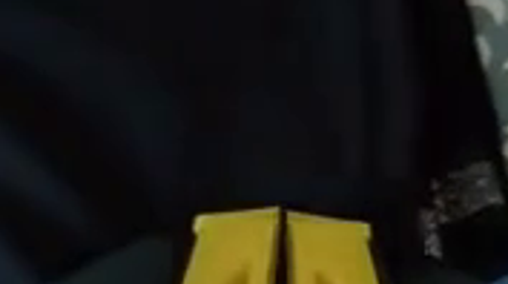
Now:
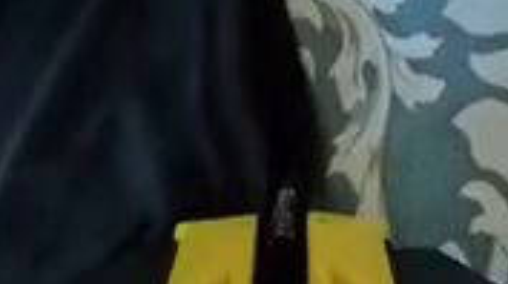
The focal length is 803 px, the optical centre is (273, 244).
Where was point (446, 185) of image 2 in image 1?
out of view
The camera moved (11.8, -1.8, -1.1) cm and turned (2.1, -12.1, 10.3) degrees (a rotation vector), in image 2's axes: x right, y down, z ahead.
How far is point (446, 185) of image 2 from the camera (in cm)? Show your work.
In image 1: out of view, so can't triangulate
Depth ≈ 24.8 cm
